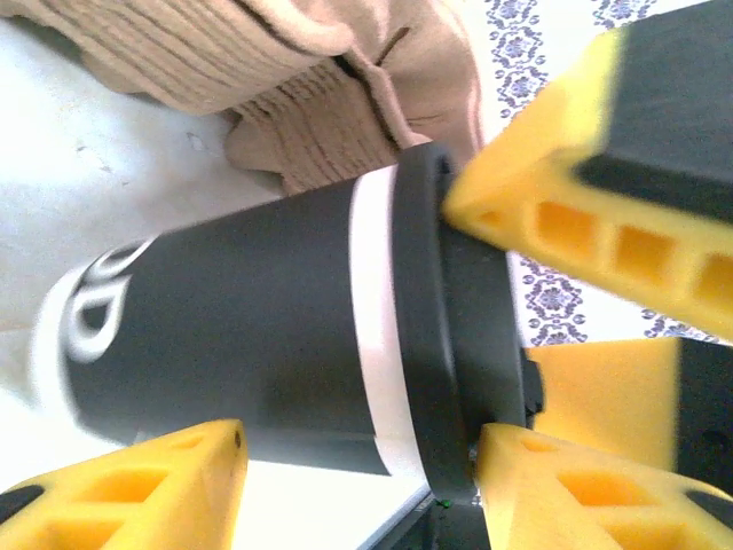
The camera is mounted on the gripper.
the spot at pixel <680, 409> z-depth	5.0 inches
the spot at pixel <302, 532> depth estimate	8.8 inches
distance between the spot at pixel <93, 257> and the spot at pixel <201, 165>	2.6 inches
closest to lens, the spot at pixel <649, 416> or the spot at pixel <632, 484>	the spot at pixel <632, 484>
nearest pick (the spot at pixel <201, 165>, the spot at pixel <72, 226>)	the spot at pixel <72, 226>
the spot at pixel <93, 257> depth estimate	6.0 inches
